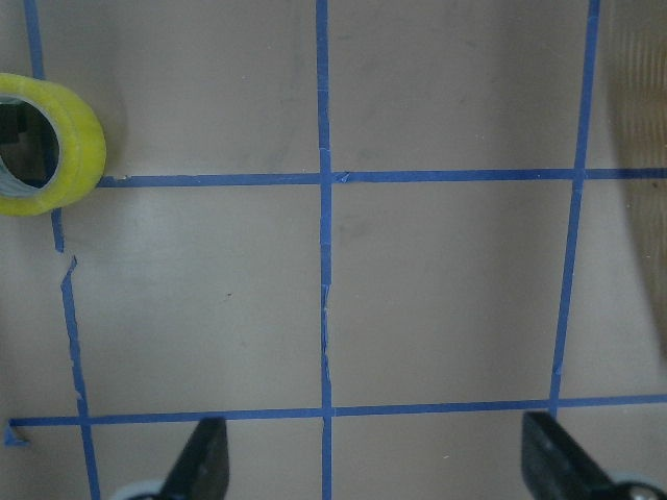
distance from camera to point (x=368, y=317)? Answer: 48.0 centimetres
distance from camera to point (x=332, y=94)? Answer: 42.9 centimetres
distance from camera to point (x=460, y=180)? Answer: 45.3 centimetres
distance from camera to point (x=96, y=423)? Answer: 49.2 centimetres
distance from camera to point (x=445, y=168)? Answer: 44.9 centimetres
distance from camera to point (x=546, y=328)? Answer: 49.2 centimetres
